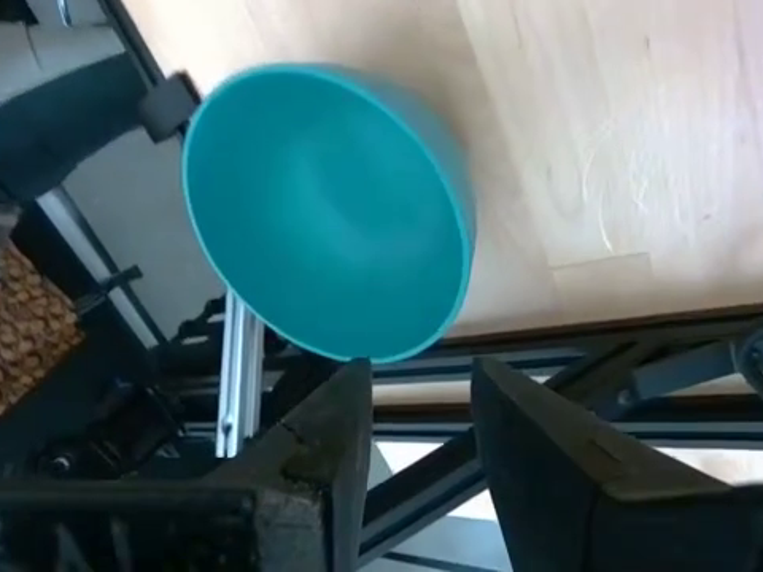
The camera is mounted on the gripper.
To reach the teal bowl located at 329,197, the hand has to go left.
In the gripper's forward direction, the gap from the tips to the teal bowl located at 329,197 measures 7.9 inches.
